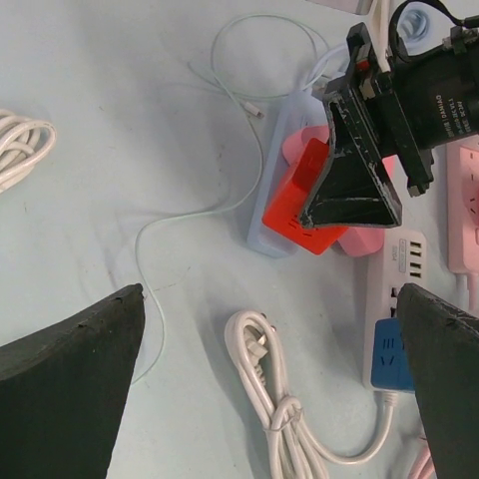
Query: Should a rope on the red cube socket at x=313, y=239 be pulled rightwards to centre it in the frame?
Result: no
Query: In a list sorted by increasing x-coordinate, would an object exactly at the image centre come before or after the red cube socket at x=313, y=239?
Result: before
